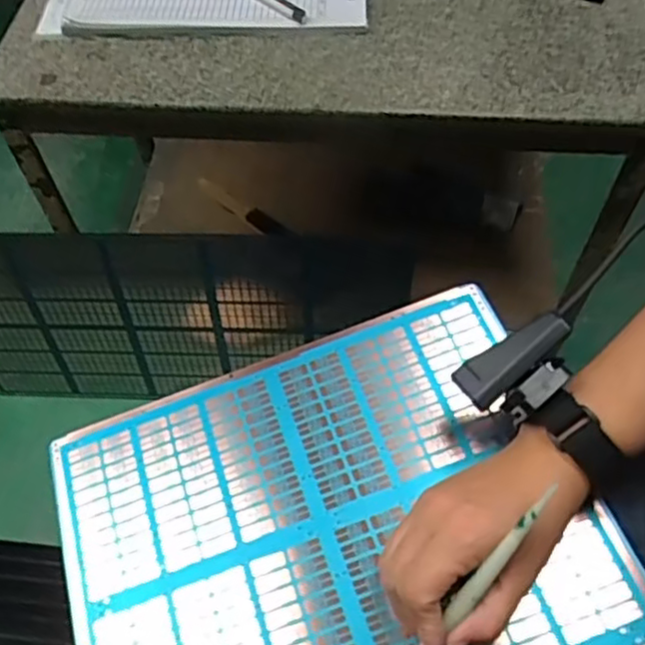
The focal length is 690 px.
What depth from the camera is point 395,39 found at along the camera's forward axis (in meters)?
0.630

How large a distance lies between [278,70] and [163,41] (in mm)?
116

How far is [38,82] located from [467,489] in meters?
0.509

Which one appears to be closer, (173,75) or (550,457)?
(550,457)

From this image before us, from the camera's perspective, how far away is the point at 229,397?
0.488m

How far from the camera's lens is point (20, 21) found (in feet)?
2.165

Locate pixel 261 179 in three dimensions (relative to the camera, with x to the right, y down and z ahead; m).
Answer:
(-0.091, -0.213, 1.011)

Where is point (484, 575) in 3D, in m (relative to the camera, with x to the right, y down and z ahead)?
(0.084, 0.132, 0.363)

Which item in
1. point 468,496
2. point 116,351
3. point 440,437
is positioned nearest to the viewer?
point 468,496

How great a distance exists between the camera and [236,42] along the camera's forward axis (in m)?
0.634

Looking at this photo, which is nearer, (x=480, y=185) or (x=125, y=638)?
(x=125, y=638)

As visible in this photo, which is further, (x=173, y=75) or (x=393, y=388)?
(x=173, y=75)

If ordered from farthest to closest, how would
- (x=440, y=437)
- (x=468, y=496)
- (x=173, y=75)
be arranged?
(x=173, y=75) → (x=440, y=437) → (x=468, y=496)

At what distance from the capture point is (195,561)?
0.435 meters

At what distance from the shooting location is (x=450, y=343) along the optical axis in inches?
19.31

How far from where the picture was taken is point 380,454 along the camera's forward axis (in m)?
0.457

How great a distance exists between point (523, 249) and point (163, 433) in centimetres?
70.4

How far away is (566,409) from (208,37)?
1.539ft

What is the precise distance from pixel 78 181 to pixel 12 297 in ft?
1.658

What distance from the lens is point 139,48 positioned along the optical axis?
63.3cm

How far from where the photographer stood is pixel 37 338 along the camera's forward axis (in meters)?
0.917

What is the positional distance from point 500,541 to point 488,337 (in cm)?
17.2

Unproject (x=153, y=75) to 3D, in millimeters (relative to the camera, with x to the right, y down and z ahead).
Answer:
(-153, -224, 613)
